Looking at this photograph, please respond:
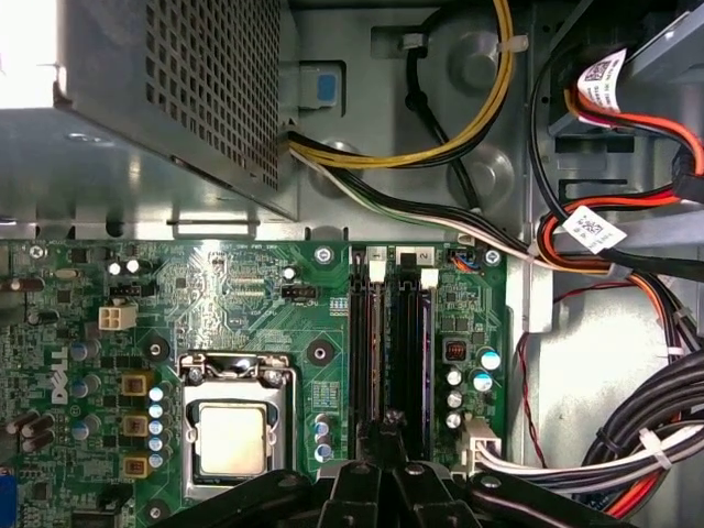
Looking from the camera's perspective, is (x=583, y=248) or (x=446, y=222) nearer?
(x=583, y=248)

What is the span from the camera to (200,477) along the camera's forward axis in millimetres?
192

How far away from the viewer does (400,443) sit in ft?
0.43

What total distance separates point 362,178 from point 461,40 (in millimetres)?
78

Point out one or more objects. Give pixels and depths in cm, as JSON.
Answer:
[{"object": "white connector", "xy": [479, 436], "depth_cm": 16.7}, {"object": "green motherboard", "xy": [242, 298], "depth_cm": 19.4}, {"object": "silver processor", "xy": [231, 440], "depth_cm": 18.9}]

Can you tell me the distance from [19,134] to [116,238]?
15.3 centimetres

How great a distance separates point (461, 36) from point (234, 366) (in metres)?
0.18

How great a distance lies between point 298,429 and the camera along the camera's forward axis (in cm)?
19.2

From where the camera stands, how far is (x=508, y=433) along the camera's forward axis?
0.635 feet

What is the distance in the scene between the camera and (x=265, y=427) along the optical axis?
0.617ft

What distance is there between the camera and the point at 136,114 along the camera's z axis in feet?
0.22

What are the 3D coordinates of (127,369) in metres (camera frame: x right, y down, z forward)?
(-0.102, 0.045, 0.197)

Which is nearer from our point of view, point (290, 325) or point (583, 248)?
point (583, 248)

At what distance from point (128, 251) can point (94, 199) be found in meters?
0.07

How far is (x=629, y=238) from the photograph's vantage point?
11.5 cm

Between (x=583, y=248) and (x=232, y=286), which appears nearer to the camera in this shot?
(x=583, y=248)

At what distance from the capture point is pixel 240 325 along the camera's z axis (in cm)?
19.4

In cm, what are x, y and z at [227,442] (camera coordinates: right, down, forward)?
(-5.4, 7.5, 18.9)
